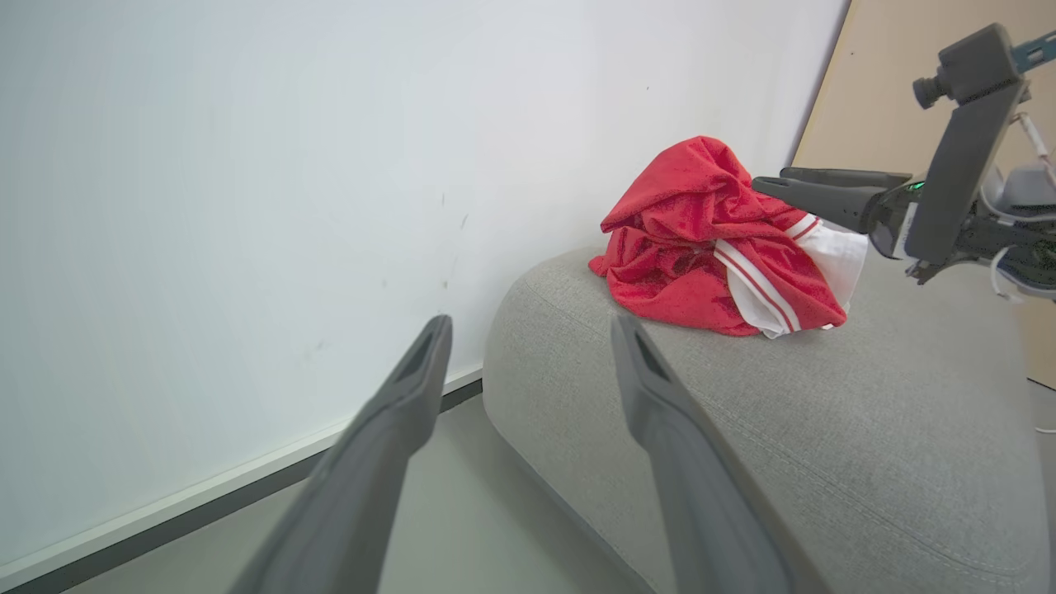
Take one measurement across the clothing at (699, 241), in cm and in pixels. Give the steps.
True size: about 23.1 cm
Edge pixels: (625, 192), (826, 326)
Size in pixels = sqrt((826 - 625)^2 + (326 - 192)^2) = 242 px
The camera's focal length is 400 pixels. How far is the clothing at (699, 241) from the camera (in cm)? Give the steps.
Depth = focal length * true size / size in pixels = 400 * 23.1 / 242 = 38.2 cm
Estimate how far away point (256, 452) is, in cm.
50.8
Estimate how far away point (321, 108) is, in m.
0.39
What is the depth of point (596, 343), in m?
0.42
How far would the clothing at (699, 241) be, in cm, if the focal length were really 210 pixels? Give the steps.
Depth = focal length * true size / size in pixels = 210 * 23.1 / 242 = 20.0 cm
